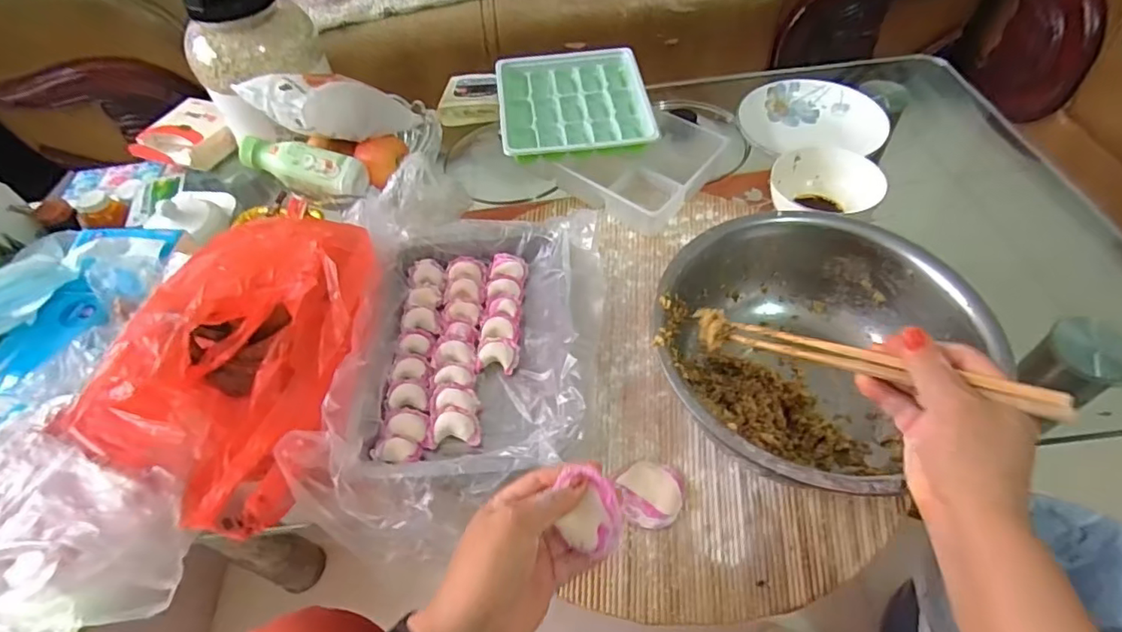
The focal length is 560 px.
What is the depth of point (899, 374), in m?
0.380
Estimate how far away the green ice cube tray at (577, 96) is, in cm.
75.9
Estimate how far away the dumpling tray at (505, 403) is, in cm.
58.8
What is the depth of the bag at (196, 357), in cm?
53.3
